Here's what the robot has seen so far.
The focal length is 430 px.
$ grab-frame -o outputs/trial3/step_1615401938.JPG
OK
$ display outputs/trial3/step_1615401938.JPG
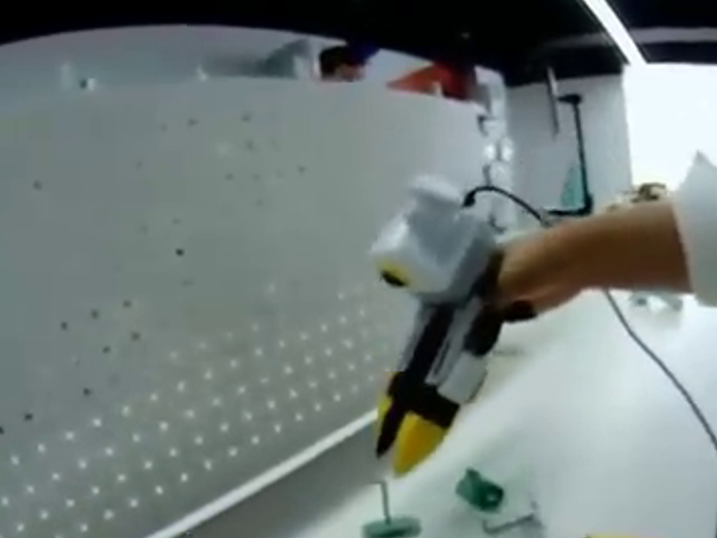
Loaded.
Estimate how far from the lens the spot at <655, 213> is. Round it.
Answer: 25 cm.
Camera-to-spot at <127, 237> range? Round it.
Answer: 29 cm.
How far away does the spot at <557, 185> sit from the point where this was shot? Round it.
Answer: 453 cm.
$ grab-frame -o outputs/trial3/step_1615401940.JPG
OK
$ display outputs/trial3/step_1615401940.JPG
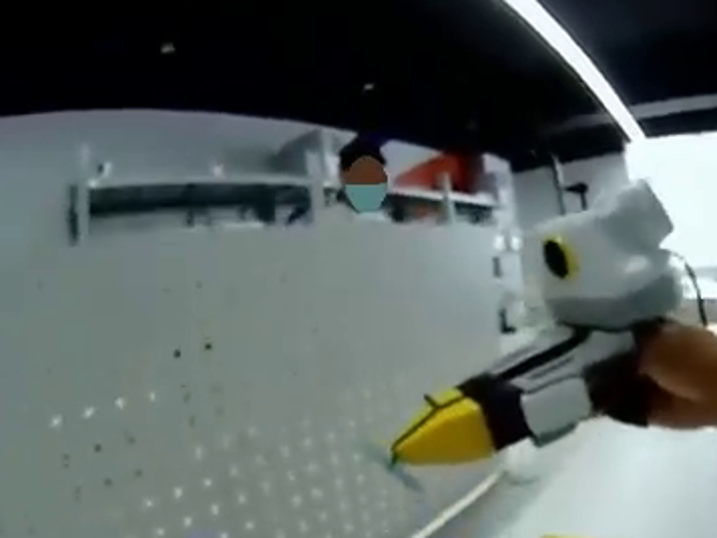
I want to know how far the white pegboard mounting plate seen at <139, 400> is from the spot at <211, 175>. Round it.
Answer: 229 cm.
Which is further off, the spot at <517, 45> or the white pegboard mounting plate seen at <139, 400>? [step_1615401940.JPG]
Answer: The spot at <517, 45>.
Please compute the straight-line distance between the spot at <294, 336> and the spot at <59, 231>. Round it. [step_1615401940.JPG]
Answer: 251 cm.
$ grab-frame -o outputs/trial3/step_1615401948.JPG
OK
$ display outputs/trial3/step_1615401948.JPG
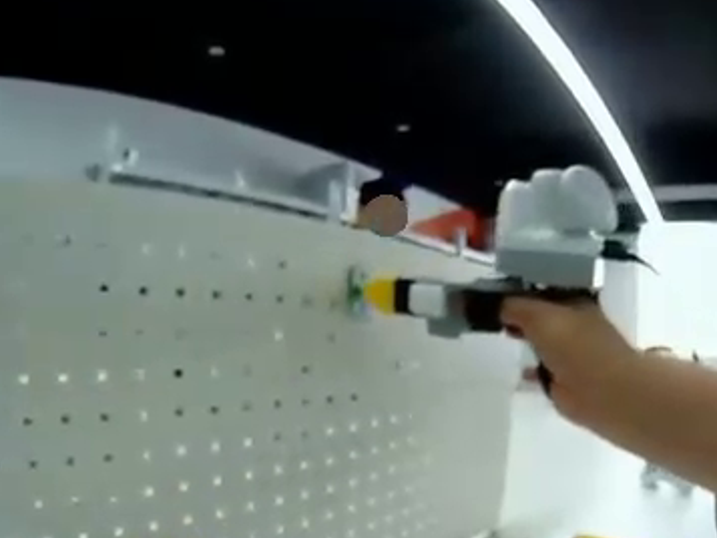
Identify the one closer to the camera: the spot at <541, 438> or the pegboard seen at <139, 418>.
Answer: The pegboard seen at <139, 418>.
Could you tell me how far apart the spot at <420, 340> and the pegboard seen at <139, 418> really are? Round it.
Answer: 27 cm.
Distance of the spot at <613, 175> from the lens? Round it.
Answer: 411 cm.
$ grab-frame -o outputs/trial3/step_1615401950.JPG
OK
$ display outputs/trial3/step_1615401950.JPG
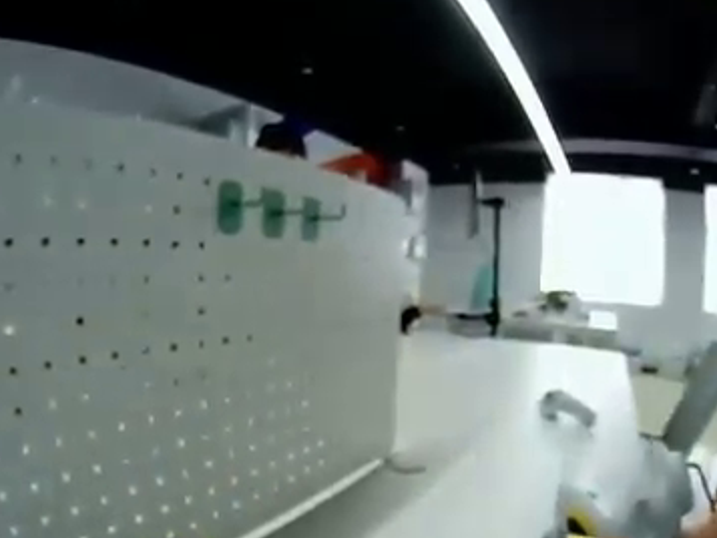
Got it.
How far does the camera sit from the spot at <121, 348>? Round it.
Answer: 26 cm.
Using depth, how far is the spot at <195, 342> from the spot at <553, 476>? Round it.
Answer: 49 cm.
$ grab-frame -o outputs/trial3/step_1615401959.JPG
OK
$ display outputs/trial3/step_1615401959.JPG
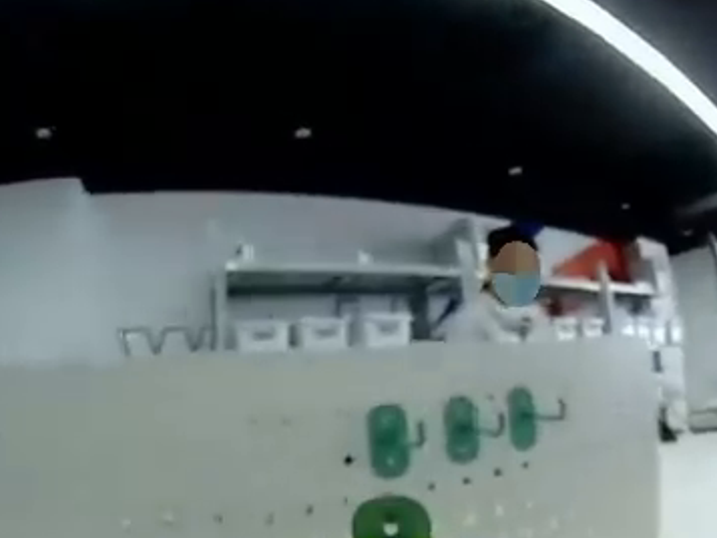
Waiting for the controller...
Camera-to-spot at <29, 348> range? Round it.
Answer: 199 cm.
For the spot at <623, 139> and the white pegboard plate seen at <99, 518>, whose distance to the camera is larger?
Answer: The spot at <623, 139>.
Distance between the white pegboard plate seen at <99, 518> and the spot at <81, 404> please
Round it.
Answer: 6 cm.
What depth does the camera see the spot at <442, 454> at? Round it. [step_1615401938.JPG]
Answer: 38 cm.
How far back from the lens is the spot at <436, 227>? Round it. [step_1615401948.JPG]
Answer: 432 cm.
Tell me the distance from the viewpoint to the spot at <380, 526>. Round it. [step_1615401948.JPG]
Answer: 36 cm.
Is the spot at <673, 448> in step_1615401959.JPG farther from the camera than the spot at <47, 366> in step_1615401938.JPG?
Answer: Yes.
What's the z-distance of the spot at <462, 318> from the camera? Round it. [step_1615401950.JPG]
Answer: 216 cm.
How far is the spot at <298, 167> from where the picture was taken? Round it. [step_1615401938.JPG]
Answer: 39 cm.
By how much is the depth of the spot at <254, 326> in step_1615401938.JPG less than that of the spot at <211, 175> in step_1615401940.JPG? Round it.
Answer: 199 cm.
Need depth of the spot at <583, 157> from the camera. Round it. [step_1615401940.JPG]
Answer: 514 cm.
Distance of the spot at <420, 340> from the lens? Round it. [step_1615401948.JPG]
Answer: 41 cm.
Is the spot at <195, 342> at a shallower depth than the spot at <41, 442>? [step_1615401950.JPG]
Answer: No.
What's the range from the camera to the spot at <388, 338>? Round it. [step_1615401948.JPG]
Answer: 38 cm.
